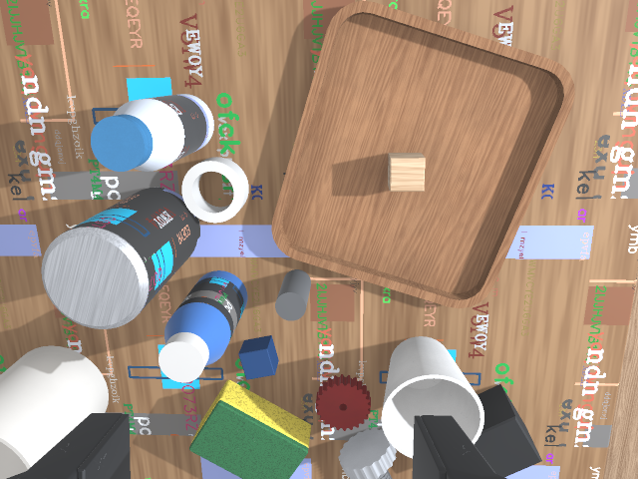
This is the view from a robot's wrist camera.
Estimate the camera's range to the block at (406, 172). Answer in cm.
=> The camera is 38.1 cm from the block at (406, 172).
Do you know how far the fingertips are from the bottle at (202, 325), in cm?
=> 22.2 cm, roughly.
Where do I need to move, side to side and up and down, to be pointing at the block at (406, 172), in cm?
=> Correction is 7.9 cm to the right and 8.5 cm up.
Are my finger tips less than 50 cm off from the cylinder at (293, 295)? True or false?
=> True.
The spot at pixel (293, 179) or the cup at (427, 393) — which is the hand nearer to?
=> Closer one's the spot at pixel (293, 179).
